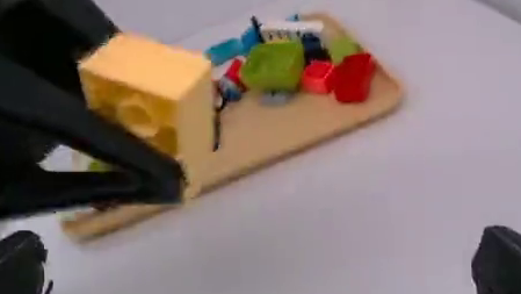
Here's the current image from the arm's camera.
Q1. Do you need to move left to be aligned with the held block at (151, 88)? Answer yes or no.
A1. Yes

